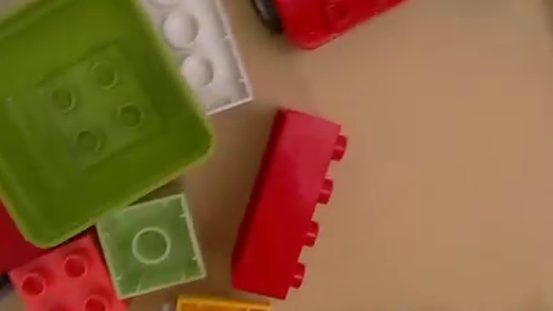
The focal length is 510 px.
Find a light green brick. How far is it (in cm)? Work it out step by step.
Location: (148, 239)
Opposite edges: (107, 257), (194, 234)
Size in the image = sqrt((194 - 107)**2 + (257 - 234)**2) = 90 px
Actual size ~ 3.2 cm
Distance from the camera = focal length * actual size / size in the image = 510 * 3.2 / 90 = 18.1 cm
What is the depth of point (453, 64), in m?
0.207
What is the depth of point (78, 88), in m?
0.177
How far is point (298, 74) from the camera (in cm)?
20.1
